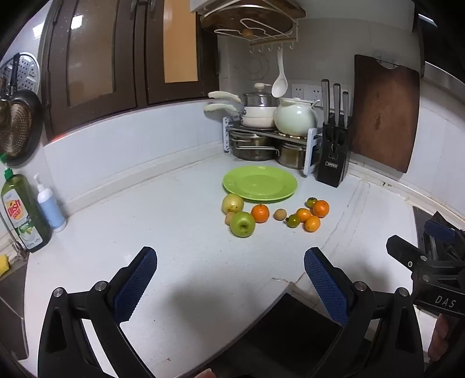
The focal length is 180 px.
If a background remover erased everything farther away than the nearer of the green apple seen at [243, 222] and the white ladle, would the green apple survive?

yes

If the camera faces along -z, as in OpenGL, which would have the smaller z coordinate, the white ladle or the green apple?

the white ladle

